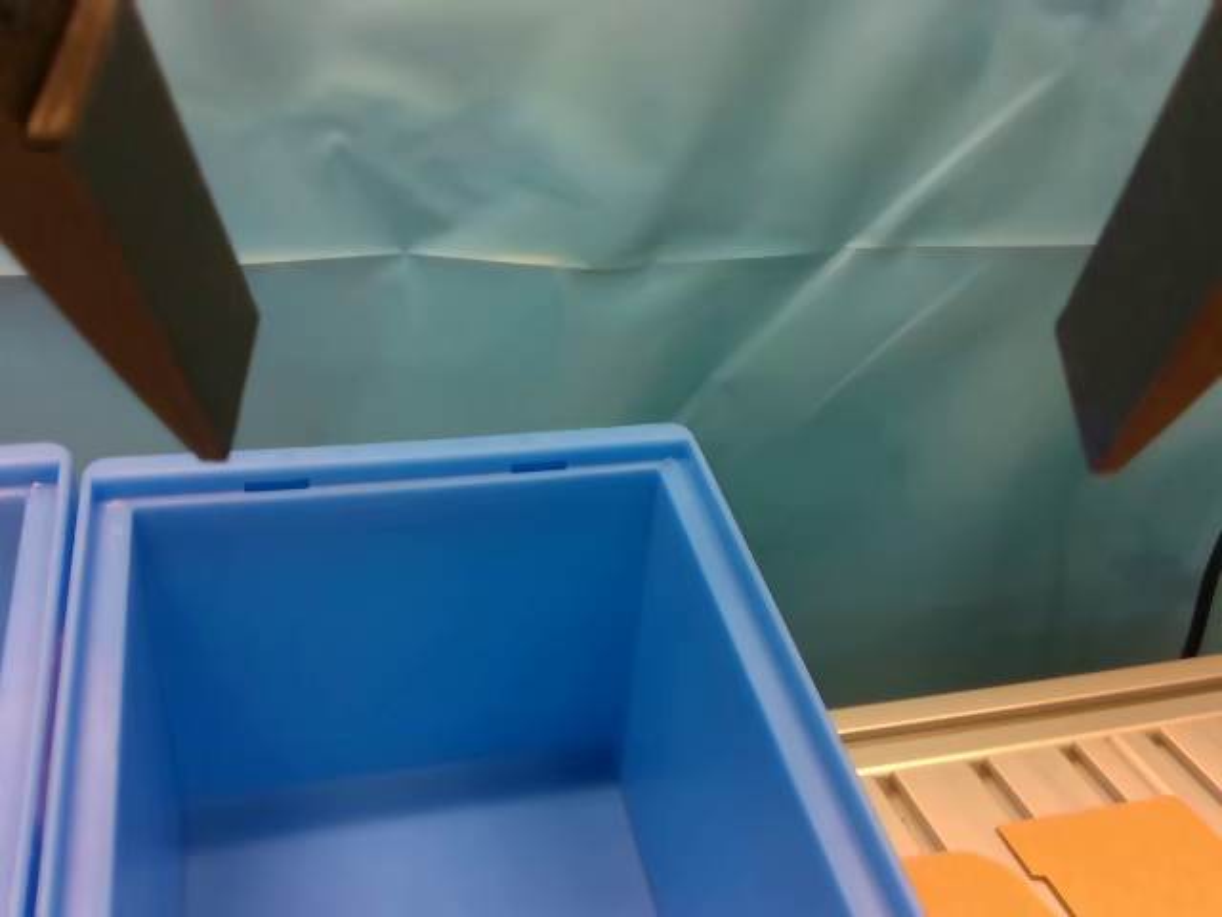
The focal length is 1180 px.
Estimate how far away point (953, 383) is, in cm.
54.0
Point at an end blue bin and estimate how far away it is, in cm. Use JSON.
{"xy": [468, 677], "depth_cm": 34.6}
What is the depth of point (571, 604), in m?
0.337
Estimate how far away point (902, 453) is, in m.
0.553
